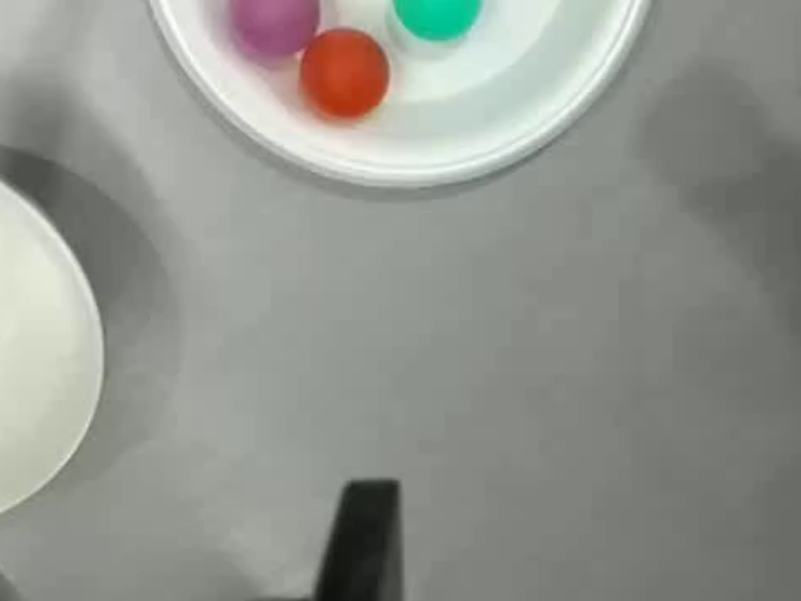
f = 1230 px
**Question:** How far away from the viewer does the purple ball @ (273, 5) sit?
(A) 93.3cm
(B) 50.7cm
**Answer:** B

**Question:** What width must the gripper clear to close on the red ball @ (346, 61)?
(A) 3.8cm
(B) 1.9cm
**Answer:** A

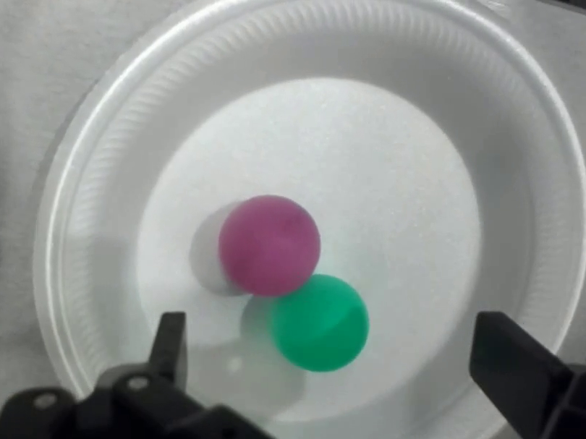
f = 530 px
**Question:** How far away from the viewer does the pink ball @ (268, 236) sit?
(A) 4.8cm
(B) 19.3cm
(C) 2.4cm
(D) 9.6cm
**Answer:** B

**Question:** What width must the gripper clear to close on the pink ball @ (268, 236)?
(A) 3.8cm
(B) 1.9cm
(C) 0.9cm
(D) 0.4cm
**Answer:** A

